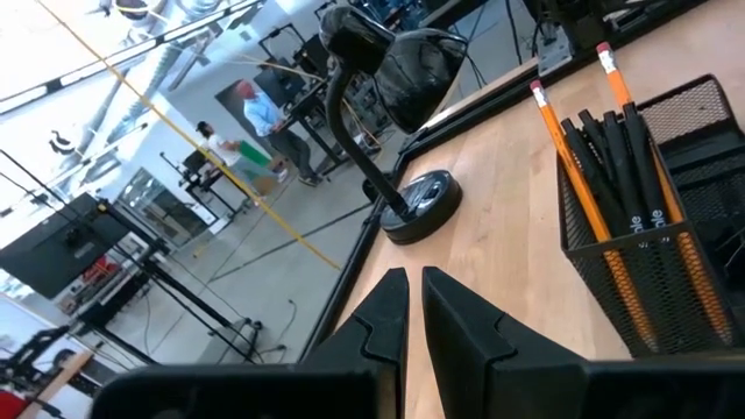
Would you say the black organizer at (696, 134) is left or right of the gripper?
Right.
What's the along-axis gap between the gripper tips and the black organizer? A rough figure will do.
About 218 millimetres.
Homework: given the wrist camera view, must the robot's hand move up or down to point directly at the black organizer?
Up.
